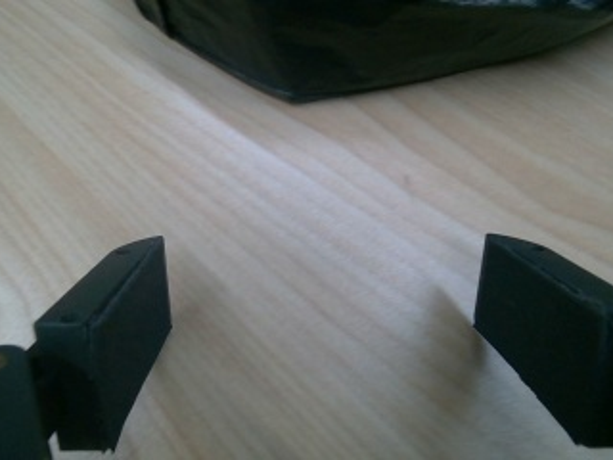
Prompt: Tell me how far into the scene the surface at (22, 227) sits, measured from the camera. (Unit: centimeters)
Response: 10.7 cm

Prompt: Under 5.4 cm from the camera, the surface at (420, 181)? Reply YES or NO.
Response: NO

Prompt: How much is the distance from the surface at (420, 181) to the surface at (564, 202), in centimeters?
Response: 4.2 cm

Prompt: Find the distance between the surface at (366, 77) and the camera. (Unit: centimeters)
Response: 12.8 cm

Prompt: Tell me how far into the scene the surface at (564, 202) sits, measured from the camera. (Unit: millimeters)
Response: 124 mm

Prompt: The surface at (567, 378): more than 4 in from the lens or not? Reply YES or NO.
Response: NO

